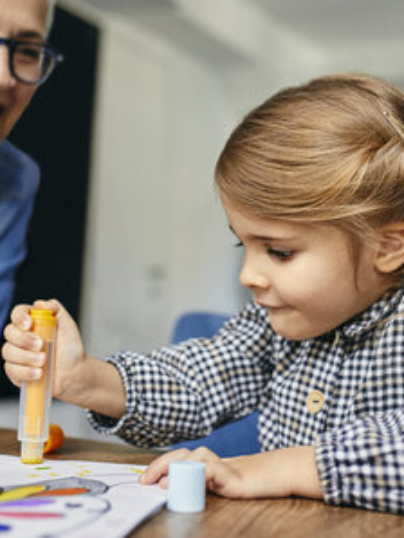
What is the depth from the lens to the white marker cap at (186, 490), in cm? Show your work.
Edge pixels: (186, 460), (186, 513)
Real size across the view ≈ 4.3 cm
Size in the image = 513 − 460 = 53 px
Focal length ≈ 760 px
Depth = focal length × real size ÷ size in the image = 760 × 4.3 ÷ 53 = 61.7 cm
